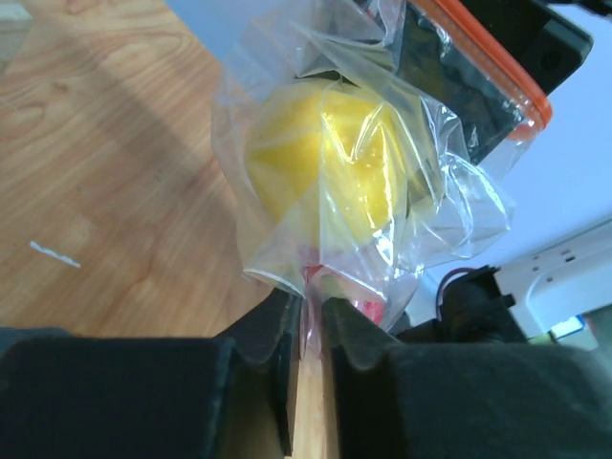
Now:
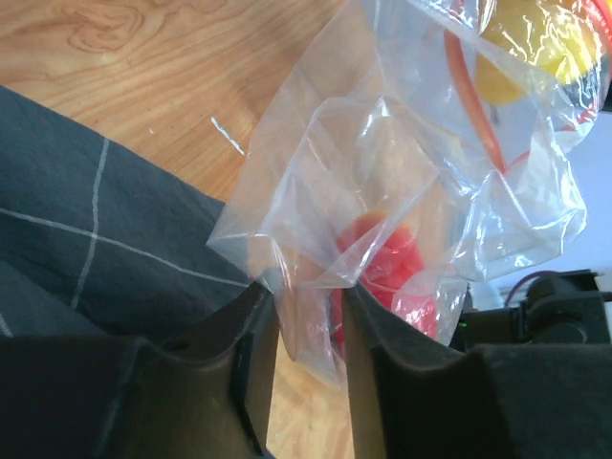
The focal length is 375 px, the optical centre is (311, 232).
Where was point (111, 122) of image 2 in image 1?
out of view
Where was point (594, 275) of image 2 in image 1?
[493, 272]
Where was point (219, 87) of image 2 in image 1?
[39, 208]
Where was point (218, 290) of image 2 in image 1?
hidden
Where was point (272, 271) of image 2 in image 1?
moved
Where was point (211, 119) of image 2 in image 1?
[31, 243]
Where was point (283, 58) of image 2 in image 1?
[126, 152]
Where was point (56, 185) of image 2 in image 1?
out of view
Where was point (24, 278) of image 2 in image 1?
out of view
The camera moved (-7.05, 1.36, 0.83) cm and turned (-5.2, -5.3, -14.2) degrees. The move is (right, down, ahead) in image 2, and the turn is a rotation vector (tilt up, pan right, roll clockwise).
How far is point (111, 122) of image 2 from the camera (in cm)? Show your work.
In image 1: out of view, so can't triangulate
Depth ≈ 14.6 cm
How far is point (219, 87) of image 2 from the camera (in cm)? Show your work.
In image 1: (39, 208)
Lens distortion: small
Corrected for the turn = (39, 208) rotated by (5.2, 5.3, 14.2) degrees = (102, 117)
Parallax in x = 102 − 219 = -117 px
Pixels from centre = 102 − 311 = -209 px
Depth = (focal length × move right − pixels from centre × move ahead) ÷ parallax = (375 × (-7.05) − (-209) × 0.83) ÷ (-117) = (-2643.75 − (-173.47)) ÷ (-117) = -2470.28 ÷ (-117) = 21.1 cm
